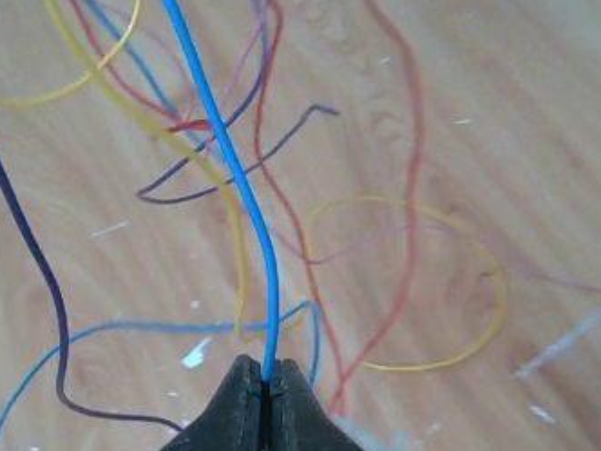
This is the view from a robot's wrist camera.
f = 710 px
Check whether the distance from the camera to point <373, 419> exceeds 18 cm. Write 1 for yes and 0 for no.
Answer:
1
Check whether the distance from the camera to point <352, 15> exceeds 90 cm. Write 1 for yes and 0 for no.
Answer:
0
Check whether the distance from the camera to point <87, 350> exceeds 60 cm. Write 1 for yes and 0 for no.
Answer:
0
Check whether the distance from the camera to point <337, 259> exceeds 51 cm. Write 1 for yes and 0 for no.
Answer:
0
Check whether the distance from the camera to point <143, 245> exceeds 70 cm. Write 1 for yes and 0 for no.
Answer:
0
